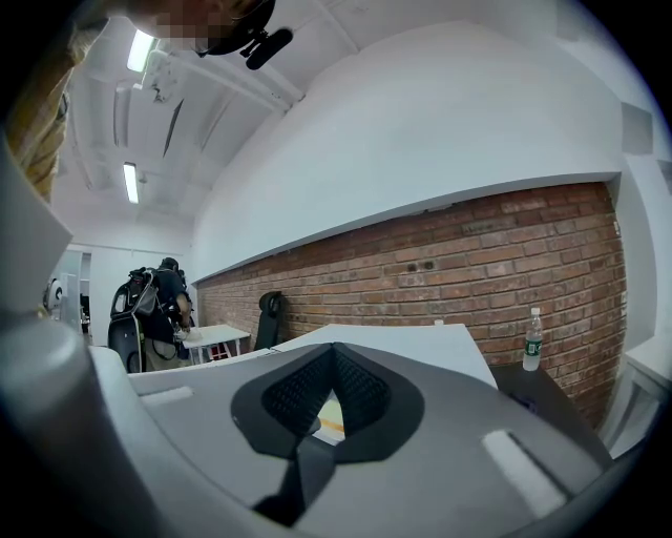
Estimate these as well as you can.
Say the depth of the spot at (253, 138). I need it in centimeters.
Maybe 144.9 cm.
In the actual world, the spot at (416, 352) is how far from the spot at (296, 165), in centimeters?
approx 112.7 cm
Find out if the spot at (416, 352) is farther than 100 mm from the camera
yes
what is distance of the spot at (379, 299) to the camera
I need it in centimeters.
The camera is 71.9 cm from the spot at (379, 299).
